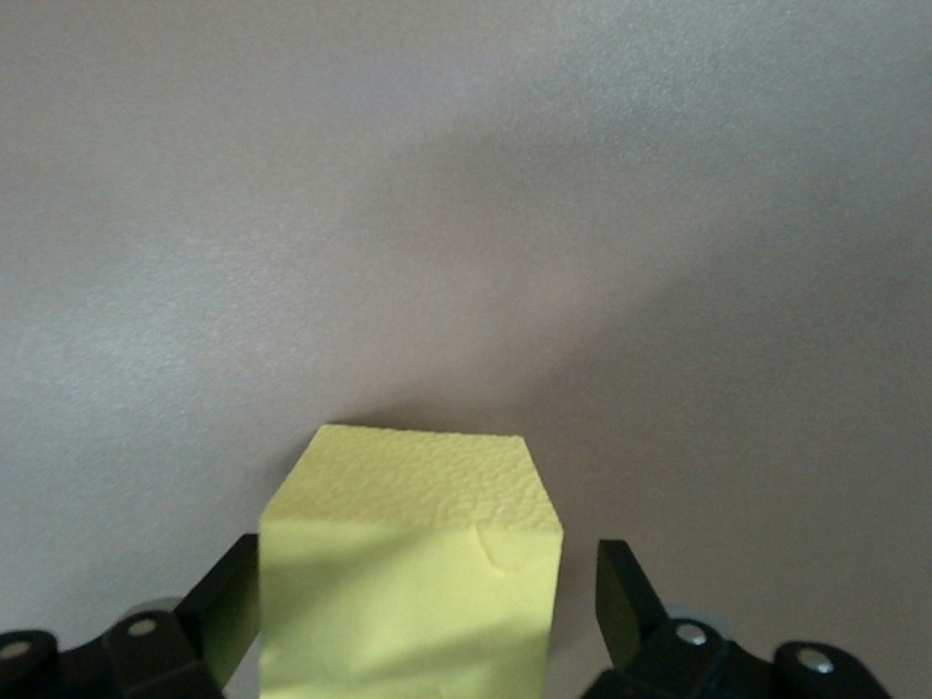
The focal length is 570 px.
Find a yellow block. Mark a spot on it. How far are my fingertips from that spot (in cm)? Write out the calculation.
Where the fingertips would meet: pixel (435, 569), depth: about 16.4 cm
Yellow block: pixel (409, 545), depth: about 11.1 cm
Forward = object depth - fingertip depth = 11.1 - 16.4 = -5.3 cm
Right of the fingertips: about -0.2 cm
Down from the fingertips: about -2.5 cm
Total distance = sqrt(forward^2 + right^2 + down^2) = sqrt((-5.3)^2 + (-0.2)^2 + (-2.5)^2) = 5.9 cm
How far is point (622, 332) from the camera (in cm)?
16.4
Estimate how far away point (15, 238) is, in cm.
15.1
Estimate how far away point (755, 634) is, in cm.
18.7
